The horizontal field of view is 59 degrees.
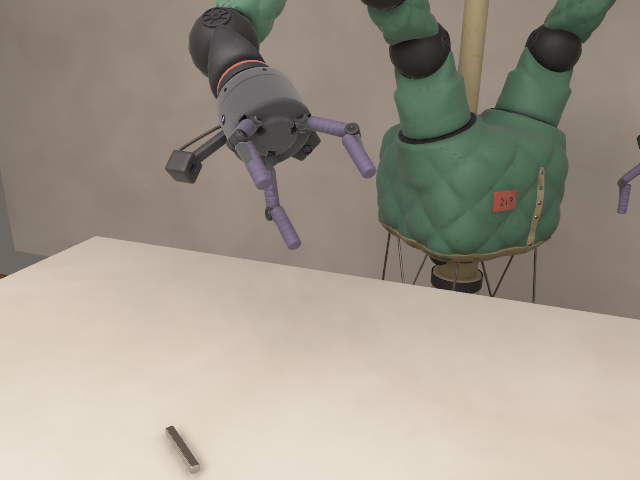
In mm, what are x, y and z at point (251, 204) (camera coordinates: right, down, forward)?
(-310, -161, 2557)

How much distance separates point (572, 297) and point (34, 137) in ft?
8.603

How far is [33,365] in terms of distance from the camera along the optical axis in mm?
763

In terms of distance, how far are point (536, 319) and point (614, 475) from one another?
34.6 cm

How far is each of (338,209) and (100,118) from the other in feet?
4.056

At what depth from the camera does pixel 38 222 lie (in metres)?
3.036

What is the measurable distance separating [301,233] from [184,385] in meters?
1.809

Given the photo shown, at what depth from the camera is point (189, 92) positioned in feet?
8.145

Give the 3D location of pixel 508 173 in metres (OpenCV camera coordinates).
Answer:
(0.384, -0.136, 1.152)

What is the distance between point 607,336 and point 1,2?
9.634ft

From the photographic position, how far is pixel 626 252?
208.6cm

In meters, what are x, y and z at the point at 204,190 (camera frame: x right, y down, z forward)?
(-0.535, -0.229, 2.618)

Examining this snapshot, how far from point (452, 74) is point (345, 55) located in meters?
1.166

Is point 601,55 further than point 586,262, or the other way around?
point 586,262

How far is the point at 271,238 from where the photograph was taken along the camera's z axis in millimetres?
2579

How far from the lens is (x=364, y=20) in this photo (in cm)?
213.7

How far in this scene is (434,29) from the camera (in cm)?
105.9

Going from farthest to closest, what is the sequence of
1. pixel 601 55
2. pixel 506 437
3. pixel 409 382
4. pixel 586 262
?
1. pixel 586 262
2. pixel 601 55
3. pixel 409 382
4. pixel 506 437

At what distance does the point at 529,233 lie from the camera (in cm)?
123.1

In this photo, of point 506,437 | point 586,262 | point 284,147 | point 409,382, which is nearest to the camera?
point 284,147

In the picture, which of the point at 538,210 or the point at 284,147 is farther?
the point at 538,210

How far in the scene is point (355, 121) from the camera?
7.458 feet

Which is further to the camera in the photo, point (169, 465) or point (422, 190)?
point (422, 190)
